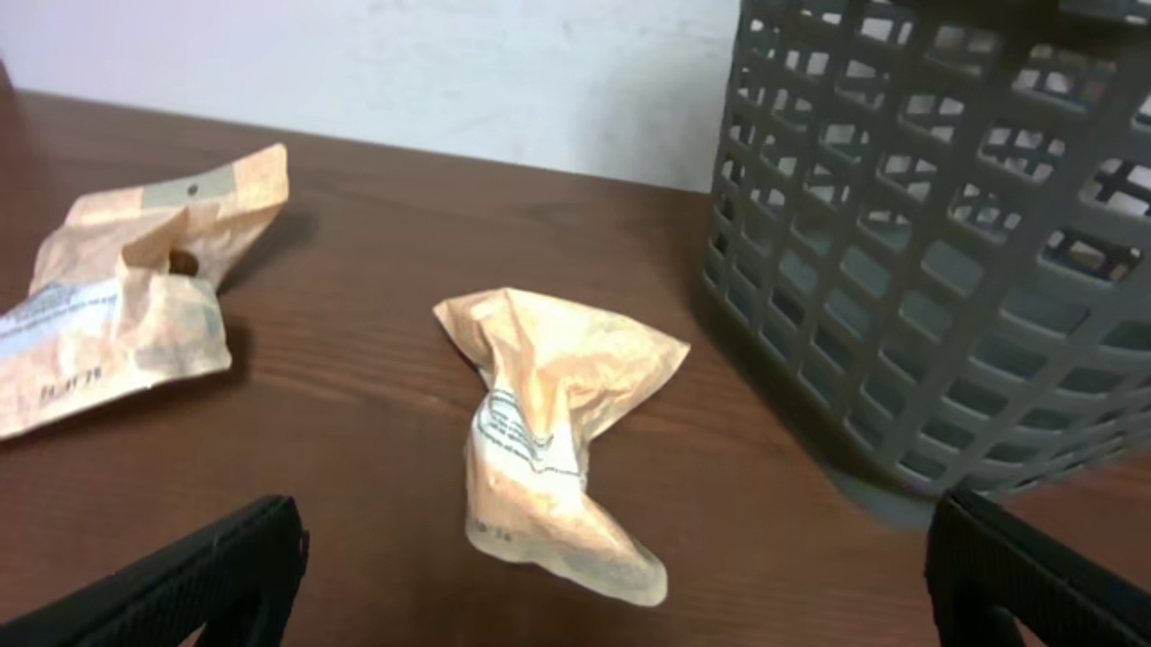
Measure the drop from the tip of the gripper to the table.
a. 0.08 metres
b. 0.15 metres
b. 0.15 metres
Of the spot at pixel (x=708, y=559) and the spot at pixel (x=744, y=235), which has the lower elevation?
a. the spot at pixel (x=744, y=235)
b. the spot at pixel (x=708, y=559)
b. the spot at pixel (x=708, y=559)
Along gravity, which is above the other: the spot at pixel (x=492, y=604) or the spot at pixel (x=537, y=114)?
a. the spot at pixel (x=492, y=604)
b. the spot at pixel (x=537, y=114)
b. the spot at pixel (x=537, y=114)
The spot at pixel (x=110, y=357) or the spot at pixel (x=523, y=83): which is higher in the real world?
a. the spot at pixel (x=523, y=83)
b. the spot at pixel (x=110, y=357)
a. the spot at pixel (x=523, y=83)
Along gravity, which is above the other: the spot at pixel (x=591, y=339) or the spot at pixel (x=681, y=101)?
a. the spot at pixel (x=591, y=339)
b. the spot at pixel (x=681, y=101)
b. the spot at pixel (x=681, y=101)
